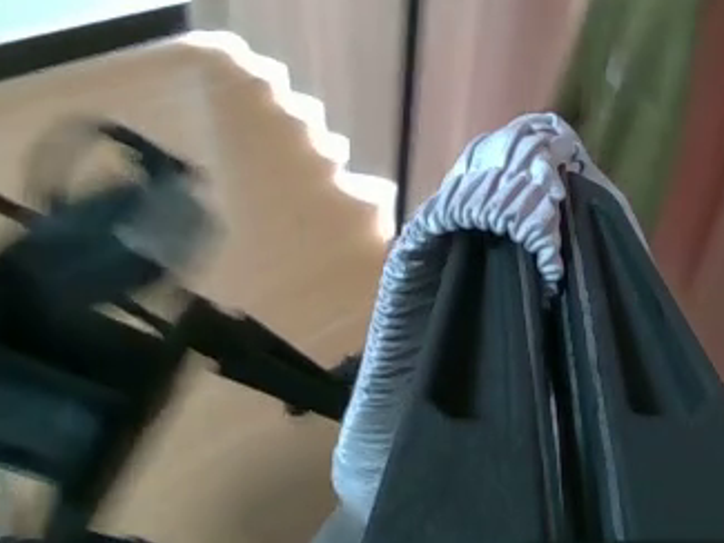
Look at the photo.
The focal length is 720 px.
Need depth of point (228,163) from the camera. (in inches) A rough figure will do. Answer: Approximately 63 inches
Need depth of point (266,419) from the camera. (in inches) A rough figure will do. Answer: Approximately 46 inches
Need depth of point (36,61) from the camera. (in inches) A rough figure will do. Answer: Approximately 77 inches
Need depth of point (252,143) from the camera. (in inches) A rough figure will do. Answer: Approximately 64 inches
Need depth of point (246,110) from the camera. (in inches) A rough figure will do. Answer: Approximately 67 inches
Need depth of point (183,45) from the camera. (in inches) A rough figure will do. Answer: Approximately 76 inches
